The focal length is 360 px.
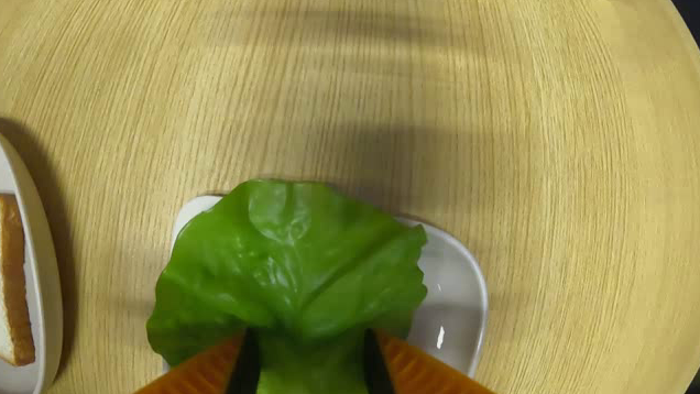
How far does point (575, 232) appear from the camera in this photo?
0.561 feet

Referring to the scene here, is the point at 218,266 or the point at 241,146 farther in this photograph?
the point at 241,146

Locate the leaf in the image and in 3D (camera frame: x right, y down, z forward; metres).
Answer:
(288,266), at (-0.023, 0.031, 0.135)

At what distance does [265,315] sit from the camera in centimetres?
13.5

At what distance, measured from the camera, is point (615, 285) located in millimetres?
169

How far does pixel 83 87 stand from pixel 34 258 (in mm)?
116

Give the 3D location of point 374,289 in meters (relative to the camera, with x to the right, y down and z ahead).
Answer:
(0.010, 0.042, 0.139)

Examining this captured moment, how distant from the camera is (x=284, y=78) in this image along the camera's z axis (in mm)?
171

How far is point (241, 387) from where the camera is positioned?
0.330 feet

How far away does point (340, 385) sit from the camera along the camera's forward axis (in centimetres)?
13.1

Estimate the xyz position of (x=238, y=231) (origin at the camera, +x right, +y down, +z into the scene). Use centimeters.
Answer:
(-4.4, 1.6, 13.7)

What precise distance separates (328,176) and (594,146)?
16.1 cm

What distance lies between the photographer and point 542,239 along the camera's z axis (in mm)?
169

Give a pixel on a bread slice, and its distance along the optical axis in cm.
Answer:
(11, 277), 12.4 cm

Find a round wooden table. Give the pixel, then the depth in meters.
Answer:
(479,112), 0.177 meters

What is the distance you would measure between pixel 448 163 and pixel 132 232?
0.159 m

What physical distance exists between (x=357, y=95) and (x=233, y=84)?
63 millimetres

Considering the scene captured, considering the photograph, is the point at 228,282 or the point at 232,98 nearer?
the point at 228,282

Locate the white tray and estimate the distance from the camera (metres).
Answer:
(455, 299), 0.158 metres

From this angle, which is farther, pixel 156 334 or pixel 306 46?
pixel 306 46

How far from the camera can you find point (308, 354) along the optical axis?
0.437 feet
